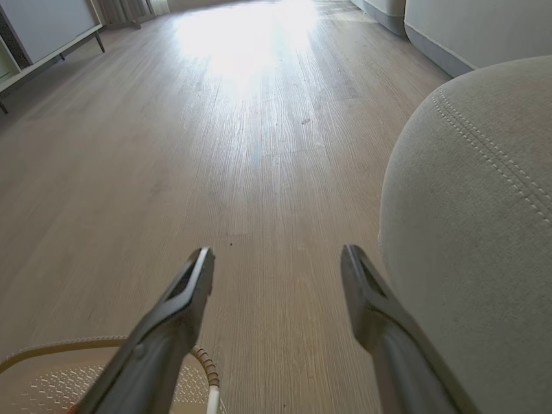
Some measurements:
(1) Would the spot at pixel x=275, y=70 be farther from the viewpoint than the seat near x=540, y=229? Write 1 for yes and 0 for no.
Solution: 1
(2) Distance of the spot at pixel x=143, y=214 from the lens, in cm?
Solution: Roughly 79.0cm.
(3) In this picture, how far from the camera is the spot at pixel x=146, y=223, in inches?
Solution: The spot at pixel x=146, y=223 sits about 29.9in away.
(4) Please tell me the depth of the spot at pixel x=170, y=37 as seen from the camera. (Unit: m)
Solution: The camera is 2.246m from the spot at pixel x=170, y=37.
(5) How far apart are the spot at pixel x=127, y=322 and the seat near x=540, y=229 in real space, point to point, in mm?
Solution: roughly 594mm
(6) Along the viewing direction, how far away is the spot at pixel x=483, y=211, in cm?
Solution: 21.8cm.
